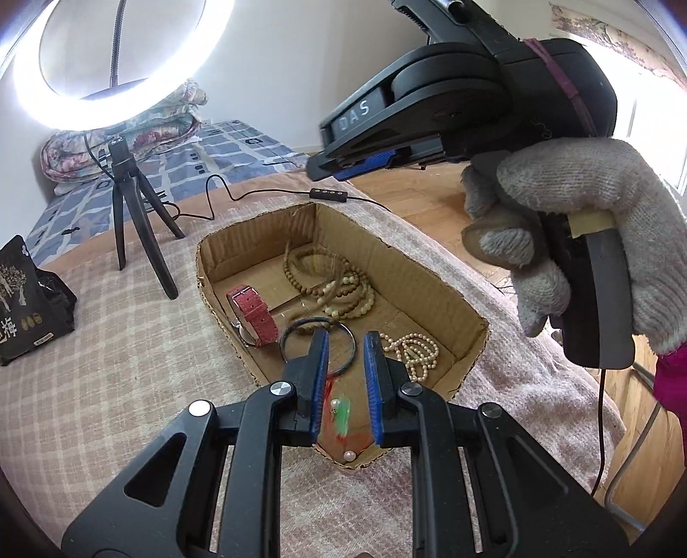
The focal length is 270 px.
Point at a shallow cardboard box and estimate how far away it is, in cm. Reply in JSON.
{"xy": [413, 301], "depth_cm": 26.4}
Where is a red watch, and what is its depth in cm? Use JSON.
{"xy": [251, 310], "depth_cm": 19.7}
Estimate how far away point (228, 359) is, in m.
0.221
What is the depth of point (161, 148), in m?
0.772
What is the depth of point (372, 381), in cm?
8.2
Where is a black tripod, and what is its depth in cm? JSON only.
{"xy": [132, 183], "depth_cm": 21.8}
